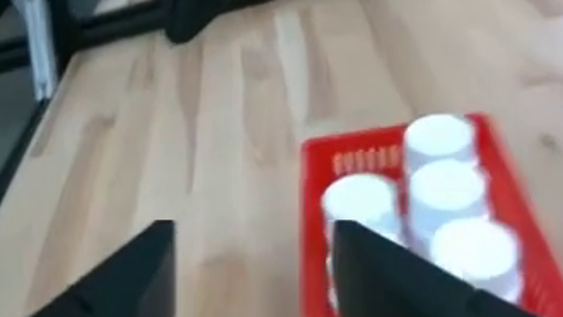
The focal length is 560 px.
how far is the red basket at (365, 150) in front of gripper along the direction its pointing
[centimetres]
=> Roughly 23.6 centimetres ahead of the tips.
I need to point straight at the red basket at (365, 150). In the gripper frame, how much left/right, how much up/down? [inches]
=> It's 3.4 inches to the right and 2.6 inches down in the gripper's frame.
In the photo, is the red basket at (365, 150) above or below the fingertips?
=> In the photo, the red basket at (365, 150) is above the fingertips.
